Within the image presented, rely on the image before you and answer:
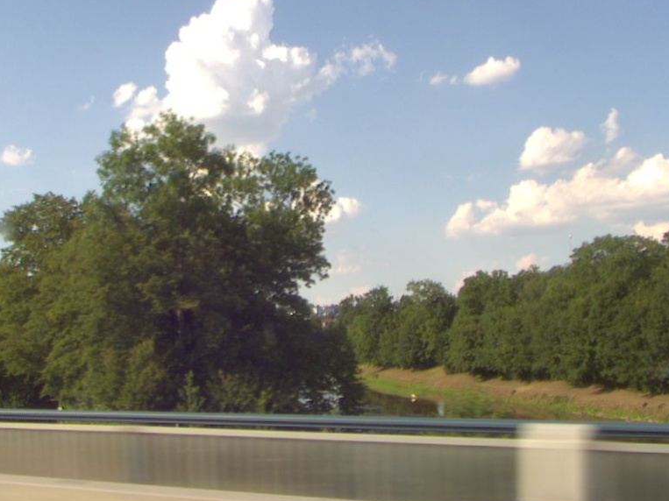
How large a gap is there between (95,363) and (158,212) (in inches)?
344

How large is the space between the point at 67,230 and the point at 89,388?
15.4 metres

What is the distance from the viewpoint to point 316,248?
6872cm

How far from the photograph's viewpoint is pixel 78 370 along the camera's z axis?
51857mm

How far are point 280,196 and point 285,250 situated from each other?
13.3 m

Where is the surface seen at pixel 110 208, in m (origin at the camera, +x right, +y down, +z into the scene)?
(-12.17, -2.27, 46.20)

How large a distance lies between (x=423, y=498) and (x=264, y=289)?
1989 inches

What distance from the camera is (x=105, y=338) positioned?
47379 mm

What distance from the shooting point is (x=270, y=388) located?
1802 inches

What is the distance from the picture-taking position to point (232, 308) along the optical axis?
51936 mm

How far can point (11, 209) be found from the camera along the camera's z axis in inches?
2304

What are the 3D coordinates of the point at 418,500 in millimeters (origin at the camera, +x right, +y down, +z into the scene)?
(383, 1107, 3975)

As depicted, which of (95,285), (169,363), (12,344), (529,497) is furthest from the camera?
(12,344)

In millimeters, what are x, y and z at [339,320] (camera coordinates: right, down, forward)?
(231, 5046, 65751)

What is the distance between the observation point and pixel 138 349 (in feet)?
145

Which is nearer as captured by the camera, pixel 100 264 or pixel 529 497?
pixel 529 497

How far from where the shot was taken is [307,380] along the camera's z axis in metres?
55.1

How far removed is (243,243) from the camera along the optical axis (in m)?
51.8

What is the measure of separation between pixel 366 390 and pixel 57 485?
62.4 metres

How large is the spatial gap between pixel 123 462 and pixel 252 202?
66.5 m

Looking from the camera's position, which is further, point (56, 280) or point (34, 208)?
point (34, 208)

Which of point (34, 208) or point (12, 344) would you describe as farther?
point (34, 208)

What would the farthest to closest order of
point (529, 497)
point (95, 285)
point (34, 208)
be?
point (34, 208) > point (95, 285) > point (529, 497)
